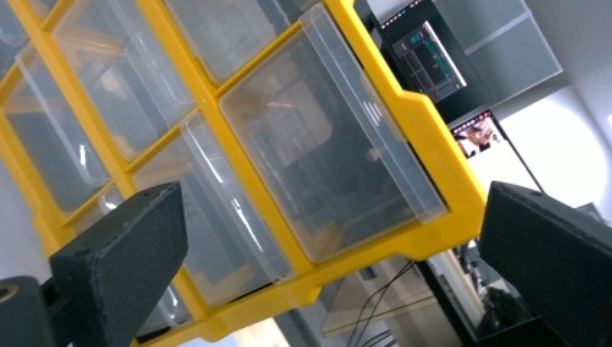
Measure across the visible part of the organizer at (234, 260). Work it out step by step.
Physical size ≈ 11.2 cm
Edge pixels: (167, 146), (251, 290)
Apparent size = √((251 − 167)² + (290 − 146)²) = 167 px
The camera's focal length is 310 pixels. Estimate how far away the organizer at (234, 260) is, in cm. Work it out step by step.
Distance = focal length × physical size ÷ apparent size = 310 × 11.2 ÷ 167 = 20.8 cm
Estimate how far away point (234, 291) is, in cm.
21.4
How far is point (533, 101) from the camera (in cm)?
237.4
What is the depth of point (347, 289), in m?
1.831
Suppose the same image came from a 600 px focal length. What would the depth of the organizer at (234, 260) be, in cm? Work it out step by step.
Distance = focal length × physical size ÷ apparent size = 600 × 11.2 ÷ 167 = 40.2 cm
